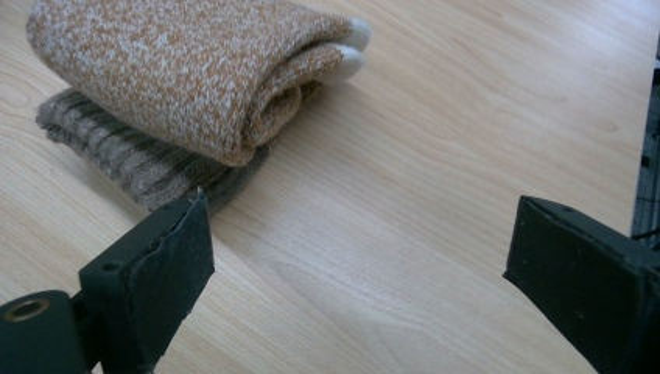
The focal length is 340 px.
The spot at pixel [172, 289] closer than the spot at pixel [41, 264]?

yes

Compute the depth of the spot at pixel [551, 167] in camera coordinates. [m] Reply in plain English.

I'd estimate 0.229 m.

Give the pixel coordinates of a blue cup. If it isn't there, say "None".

None

